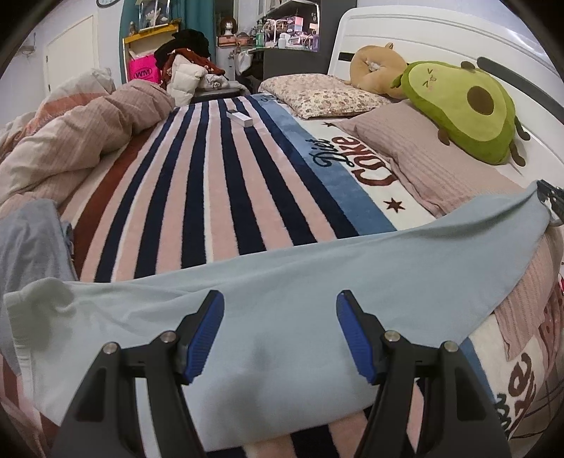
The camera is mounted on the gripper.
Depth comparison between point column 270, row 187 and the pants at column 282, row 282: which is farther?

point column 270, row 187

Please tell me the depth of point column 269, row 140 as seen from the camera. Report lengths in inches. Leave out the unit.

19.2

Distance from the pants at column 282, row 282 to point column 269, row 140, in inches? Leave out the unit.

15.2

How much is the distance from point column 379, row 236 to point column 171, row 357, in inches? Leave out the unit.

11.0

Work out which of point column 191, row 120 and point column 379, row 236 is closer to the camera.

point column 379, row 236

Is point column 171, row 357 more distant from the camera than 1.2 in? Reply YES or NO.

YES

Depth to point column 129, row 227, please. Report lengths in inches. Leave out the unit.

10.9

